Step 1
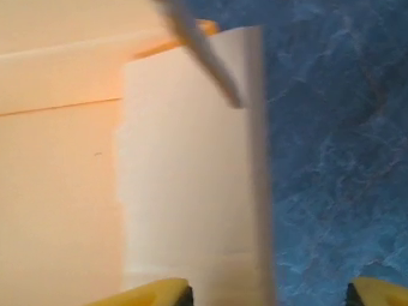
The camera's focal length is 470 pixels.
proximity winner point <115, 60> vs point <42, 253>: point <115, 60>
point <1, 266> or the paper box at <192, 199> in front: the paper box at <192, 199>
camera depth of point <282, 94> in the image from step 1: 20cm
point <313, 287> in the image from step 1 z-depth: 20cm
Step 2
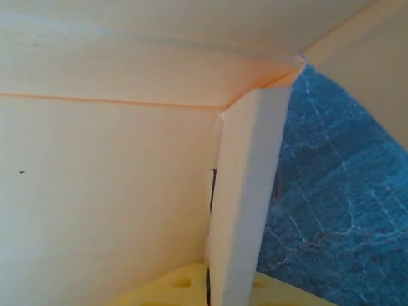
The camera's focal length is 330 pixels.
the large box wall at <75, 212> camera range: 9cm
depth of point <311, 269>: 9cm
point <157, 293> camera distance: 7cm
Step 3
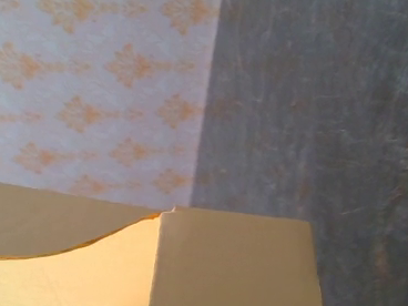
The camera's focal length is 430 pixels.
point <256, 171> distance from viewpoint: 42cm
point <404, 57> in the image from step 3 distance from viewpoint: 22cm
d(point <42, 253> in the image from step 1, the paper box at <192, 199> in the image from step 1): 7cm
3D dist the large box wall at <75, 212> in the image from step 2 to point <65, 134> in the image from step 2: 2cm
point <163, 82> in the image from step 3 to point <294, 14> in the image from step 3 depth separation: 23cm
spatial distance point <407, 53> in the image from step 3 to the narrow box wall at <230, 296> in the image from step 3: 18cm
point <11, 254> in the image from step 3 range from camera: 10cm
